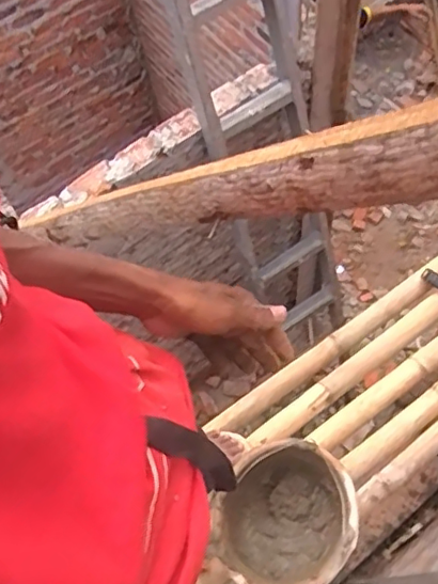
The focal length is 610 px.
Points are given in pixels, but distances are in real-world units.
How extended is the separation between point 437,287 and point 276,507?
2.151ft

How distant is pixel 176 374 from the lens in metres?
0.557

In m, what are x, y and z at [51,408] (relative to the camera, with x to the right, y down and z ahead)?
(-0.102, 0.071, 0.378)

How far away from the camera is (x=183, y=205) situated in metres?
0.619

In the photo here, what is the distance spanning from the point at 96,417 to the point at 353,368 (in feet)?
3.570

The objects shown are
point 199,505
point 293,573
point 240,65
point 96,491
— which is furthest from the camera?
point 240,65

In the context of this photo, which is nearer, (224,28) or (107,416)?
(107,416)

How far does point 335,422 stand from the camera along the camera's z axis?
54.78 inches

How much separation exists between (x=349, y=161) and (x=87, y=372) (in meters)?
0.234

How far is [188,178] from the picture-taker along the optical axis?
0.587 m

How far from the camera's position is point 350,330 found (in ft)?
4.883

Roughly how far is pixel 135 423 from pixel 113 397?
0.026 m

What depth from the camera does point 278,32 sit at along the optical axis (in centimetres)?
182.5

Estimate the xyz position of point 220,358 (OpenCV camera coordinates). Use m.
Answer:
(0.002, 0.070, 0.649)

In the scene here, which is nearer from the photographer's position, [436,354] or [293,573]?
[293,573]

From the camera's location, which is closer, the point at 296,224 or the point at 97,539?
the point at 97,539

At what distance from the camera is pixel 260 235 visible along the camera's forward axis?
2.647m

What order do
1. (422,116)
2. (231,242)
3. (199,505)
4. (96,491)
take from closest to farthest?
(422,116) → (96,491) → (199,505) → (231,242)

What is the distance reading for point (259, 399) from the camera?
4.734ft

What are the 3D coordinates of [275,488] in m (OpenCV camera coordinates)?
(0.117, 0.410, 1.267)

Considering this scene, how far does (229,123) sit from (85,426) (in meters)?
1.600

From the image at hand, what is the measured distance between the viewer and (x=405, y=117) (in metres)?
0.372

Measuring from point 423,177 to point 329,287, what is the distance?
7.870 feet
